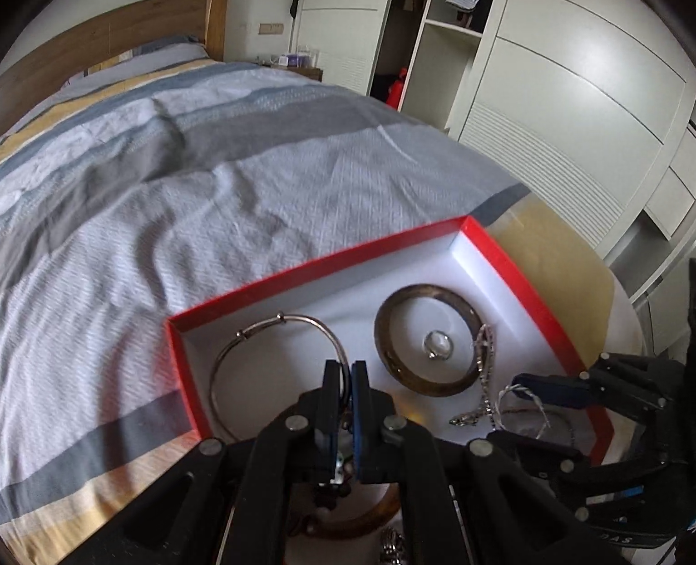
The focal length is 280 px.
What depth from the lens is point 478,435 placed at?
13.4 centimetres

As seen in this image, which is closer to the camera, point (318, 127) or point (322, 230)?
point (322, 230)

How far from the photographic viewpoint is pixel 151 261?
156 mm

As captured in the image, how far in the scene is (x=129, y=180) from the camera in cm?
20.6

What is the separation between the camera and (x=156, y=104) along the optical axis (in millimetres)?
381

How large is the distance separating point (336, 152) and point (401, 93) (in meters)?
1.221

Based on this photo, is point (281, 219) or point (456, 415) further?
point (281, 219)

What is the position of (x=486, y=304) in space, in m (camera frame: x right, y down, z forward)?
(0.104, 0.016, 0.192)

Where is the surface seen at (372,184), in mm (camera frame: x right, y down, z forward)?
(22, -90, 244)

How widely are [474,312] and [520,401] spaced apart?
71 mm

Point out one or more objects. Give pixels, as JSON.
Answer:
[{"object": "thin silver hoop", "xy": [223, 367]}]

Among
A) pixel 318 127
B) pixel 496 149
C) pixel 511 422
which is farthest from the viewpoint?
pixel 496 149

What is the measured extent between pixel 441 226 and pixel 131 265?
0.712ft

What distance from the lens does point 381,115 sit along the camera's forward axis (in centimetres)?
37.8

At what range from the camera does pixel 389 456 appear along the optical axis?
67 mm

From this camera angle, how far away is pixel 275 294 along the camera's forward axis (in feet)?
0.460

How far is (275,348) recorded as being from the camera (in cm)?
14.5

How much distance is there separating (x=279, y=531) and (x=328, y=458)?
1.17 inches
